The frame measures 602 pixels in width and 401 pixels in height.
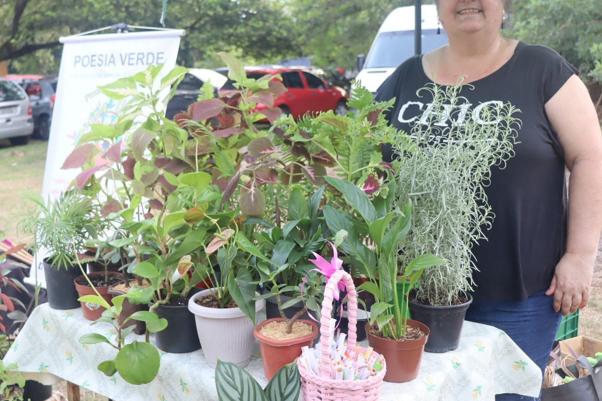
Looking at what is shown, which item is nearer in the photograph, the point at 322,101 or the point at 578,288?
the point at 578,288

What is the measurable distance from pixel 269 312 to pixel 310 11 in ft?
51.1

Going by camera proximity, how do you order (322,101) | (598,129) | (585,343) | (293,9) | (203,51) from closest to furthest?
1. (598,129)
2. (585,343)
3. (322,101)
4. (203,51)
5. (293,9)

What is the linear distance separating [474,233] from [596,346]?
1.35 meters

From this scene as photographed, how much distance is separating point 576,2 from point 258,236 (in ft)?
21.2

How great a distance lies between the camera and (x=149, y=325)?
1218 millimetres

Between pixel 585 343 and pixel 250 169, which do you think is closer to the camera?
pixel 250 169

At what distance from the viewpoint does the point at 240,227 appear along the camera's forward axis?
1363 millimetres

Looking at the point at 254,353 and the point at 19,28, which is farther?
the point at 19,28

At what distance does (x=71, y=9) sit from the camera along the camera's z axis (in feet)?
44.8

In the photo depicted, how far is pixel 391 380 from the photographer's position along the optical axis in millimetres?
1194

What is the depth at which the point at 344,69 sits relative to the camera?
17.7m

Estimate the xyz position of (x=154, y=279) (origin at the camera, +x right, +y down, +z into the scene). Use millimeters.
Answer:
(-309, 167, 1243)

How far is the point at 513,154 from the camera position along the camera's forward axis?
4.94ft

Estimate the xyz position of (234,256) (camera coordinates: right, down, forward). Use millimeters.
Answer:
(-141, 118, 1246)

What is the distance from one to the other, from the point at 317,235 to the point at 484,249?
547 millimetres

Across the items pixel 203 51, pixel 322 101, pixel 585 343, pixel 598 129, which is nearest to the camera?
pixel 598 129

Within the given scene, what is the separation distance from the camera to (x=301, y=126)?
137 centimetres

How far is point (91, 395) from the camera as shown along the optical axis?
282cm

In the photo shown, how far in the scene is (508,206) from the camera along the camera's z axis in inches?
60.2

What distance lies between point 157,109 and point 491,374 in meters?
1.11

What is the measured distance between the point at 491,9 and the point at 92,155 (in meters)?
1.17

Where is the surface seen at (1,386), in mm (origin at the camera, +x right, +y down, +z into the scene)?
(-763, 473, 1498)
